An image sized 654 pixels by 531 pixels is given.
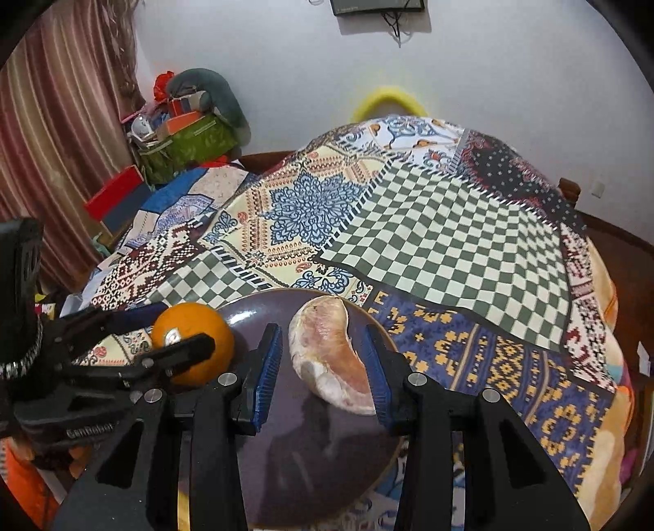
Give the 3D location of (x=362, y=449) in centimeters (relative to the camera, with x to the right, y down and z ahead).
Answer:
(2.5, 10.6, 12.1)

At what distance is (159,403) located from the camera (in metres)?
0.062

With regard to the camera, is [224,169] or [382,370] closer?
[382,370]

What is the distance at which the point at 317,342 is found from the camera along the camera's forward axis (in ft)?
0.566

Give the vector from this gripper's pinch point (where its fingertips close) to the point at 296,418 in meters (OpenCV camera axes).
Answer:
(-0.017, 0.064, 0.021)

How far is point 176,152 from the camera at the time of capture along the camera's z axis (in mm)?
1147

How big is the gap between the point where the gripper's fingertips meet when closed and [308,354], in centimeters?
4.2

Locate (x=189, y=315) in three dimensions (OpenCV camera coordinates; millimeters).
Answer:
(-94, 32, 163)

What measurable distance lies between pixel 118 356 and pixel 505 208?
48.3 centimetres

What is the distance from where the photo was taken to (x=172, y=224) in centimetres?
72.9

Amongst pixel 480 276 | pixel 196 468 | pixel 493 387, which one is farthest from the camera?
pixel 480 276

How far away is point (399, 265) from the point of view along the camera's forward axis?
233 mm

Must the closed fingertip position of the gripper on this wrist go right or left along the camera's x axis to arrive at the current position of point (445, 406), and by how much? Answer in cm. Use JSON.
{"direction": "right", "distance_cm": 3.5}

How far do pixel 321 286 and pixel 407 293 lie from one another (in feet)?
0.259

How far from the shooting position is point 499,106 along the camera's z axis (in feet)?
2.414

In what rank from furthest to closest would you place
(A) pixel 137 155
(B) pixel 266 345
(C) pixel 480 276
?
1. (A) pixel 137 155
2. (C) pixel 480 276
3. (B) pixel 266 345

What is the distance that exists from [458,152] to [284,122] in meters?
1.245

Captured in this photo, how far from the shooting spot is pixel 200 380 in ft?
0.499

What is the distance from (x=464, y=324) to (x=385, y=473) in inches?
5.00

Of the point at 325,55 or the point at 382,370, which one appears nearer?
the point at 382,370

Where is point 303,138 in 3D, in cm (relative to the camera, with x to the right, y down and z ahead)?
(-9.5, -76.5, 132.1)

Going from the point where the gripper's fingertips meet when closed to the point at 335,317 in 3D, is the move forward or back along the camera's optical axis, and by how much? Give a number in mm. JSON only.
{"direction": "forward", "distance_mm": 61}

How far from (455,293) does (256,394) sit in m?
0.186

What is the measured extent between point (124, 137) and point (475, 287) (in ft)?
6.471

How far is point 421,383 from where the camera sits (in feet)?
0.233

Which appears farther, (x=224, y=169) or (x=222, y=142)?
(x=222, y=142)

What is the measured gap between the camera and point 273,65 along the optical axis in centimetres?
100.0
